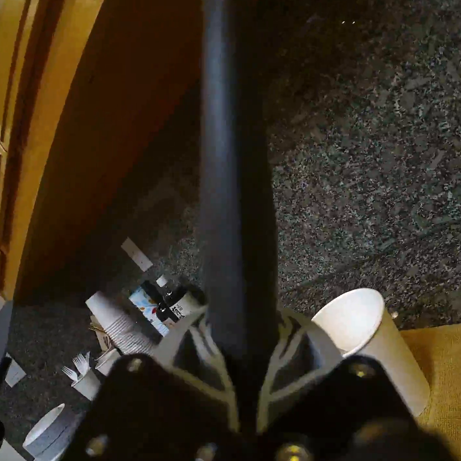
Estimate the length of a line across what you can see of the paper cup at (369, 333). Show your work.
True span ≈ 12.4 cm
Endpoints: (337, 297), (428, 399)
Span in pixels = √((428 - 337)² + (399 - 297)²) = 137 px
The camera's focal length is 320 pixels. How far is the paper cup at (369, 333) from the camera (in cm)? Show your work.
Distance from the camera = focal length × true span / span in pixels = 320 × 12.4 / 137 = 29.0 cm
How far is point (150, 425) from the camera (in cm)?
6.0
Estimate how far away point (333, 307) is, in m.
0.310
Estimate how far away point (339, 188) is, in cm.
53.3
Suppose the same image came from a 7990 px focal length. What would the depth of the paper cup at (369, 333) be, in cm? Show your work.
Distance from the camera = focal length × true span / span in pixels = 7990 × 12.4 / 137 = 723.2 cm
